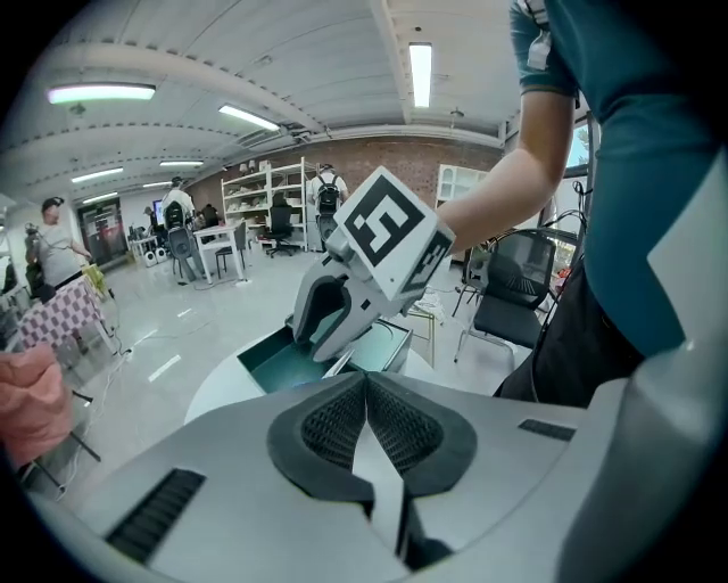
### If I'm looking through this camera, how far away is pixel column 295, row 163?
Its depth is about 3.81 m.

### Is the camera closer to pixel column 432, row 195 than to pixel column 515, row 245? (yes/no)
no

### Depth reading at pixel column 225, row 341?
Maybe 1.28 m.

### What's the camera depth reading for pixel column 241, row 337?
Around 1.36 m.

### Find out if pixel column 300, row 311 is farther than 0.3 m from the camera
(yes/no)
no

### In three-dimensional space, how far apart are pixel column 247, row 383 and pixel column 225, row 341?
That's roughly 1.45 m.

